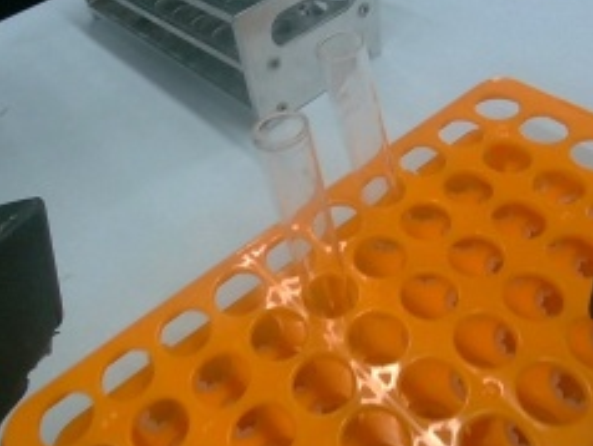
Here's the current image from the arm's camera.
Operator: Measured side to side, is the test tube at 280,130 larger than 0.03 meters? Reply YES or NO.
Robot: NO
